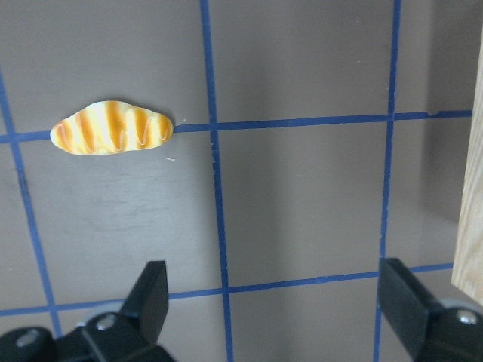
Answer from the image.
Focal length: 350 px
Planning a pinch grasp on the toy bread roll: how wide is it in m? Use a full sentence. The physical width of the toy bread roll comes out to 0.063 meters.
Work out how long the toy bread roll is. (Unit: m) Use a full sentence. Along its longest axis, the toy bread roll measures 0.136 meters.
